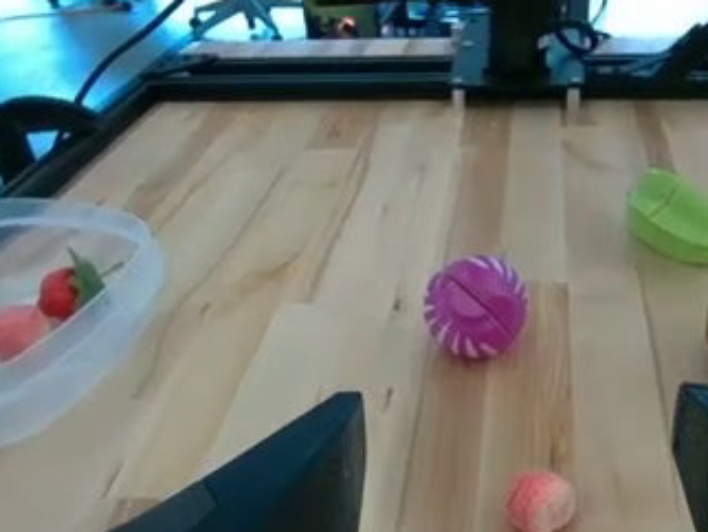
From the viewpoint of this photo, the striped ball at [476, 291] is 0.368 m away.
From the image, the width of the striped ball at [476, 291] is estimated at 0.053 m.
